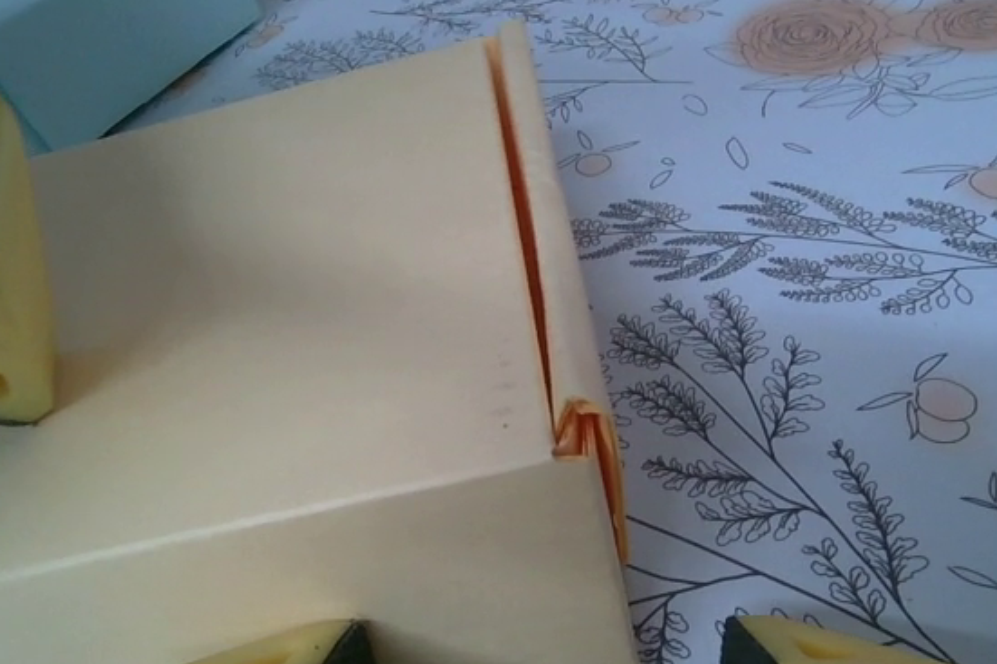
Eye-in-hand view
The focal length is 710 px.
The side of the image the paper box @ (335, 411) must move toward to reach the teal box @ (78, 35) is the left.
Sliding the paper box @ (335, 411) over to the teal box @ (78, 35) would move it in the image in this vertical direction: up.
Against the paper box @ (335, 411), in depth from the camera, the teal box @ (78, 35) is farther.
